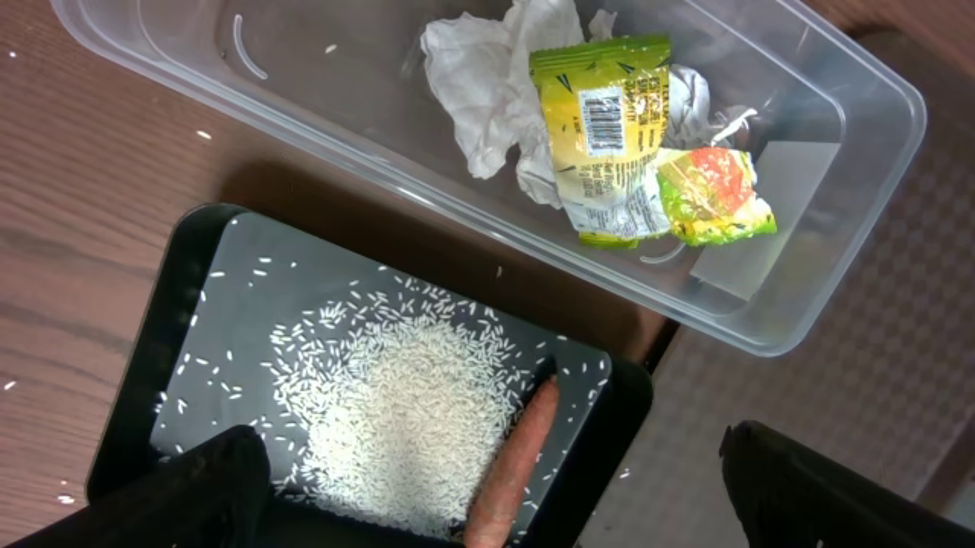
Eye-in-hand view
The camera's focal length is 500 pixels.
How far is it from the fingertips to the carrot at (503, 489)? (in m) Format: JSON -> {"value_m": 0.239}
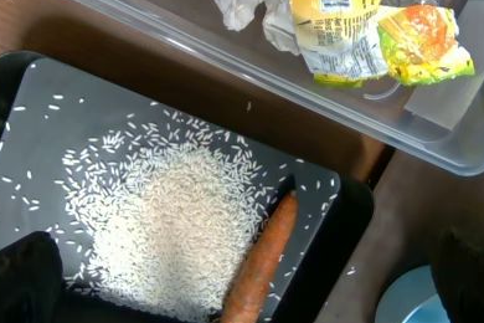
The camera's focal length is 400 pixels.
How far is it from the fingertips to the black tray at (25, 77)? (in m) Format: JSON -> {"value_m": 0.229}
